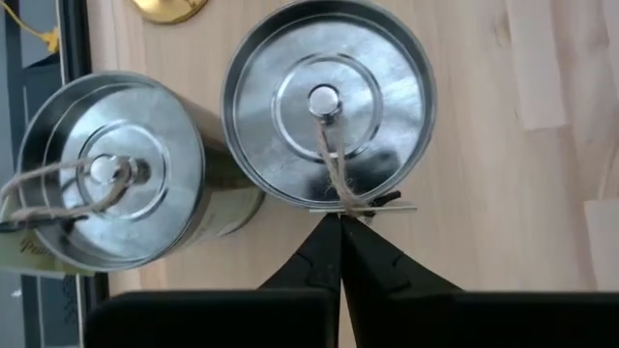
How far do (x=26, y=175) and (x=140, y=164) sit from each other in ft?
0.16

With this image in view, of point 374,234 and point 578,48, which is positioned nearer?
point 374,234

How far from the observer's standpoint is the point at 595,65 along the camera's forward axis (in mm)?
319

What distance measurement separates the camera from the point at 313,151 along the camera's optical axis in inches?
4.87

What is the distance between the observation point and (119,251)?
0.391ft

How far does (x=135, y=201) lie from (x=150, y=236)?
14mm

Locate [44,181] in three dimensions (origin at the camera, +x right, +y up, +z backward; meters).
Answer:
(-0.108, -0.002, -0.125)

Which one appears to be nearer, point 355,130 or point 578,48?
point 355,130

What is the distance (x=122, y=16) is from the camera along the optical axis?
1.232 feet

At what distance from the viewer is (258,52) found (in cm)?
12.6

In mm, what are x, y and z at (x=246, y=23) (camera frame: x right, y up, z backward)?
(-44, 101, -206)

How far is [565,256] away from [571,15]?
0.25 m

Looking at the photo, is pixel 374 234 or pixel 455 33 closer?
pixel 374 234

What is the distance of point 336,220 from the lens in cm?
9.7

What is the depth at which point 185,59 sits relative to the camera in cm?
20.9

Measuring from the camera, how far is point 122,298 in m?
0.04

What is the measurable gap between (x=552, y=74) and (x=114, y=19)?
0.50 meters
